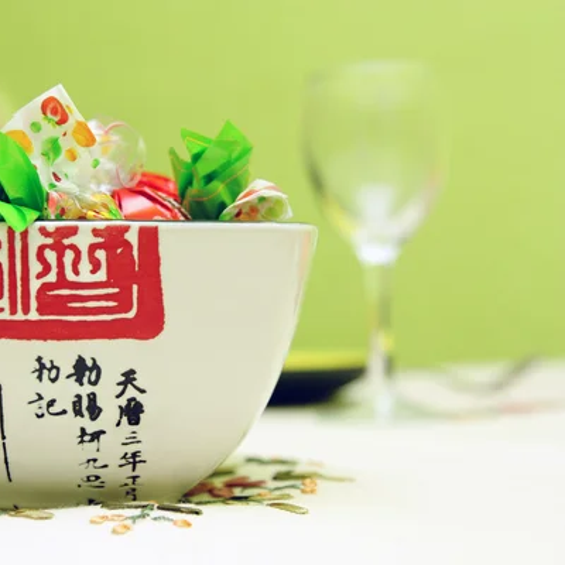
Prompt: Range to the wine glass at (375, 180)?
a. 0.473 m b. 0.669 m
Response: b.

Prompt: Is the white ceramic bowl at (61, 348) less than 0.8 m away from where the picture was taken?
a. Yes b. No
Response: a.

